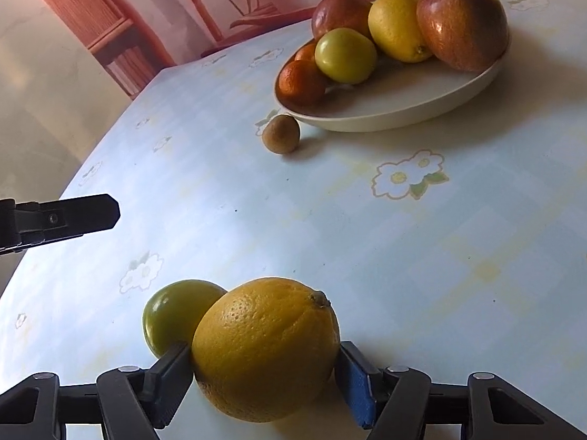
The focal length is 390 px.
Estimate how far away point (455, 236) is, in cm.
17.3
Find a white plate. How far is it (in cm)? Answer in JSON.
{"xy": [400, 94], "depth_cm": 25.1}
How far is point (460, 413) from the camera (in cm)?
8.3
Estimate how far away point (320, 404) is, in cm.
15.8
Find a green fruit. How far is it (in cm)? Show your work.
Position in the image: (175, 310)
Edges: (151, 349), (198, 280)
Apparent size = sqrt((198 - 151)^2 + (349 - 280)^2) = 83 px
Real size ≈ 3.8 cm
Distance = focal length * real size / apparent size = 390 * 3.8 / 83 = 17.9 cm
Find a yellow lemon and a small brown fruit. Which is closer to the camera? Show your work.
Yellow lemon: at (266, 346), depth ≈ 11.5 cm
Small brown fruit: at (280, 137), depth ≈ 26.9 cm
Compare the depths: 11.5 < 26.9
Closer: yellow lemon
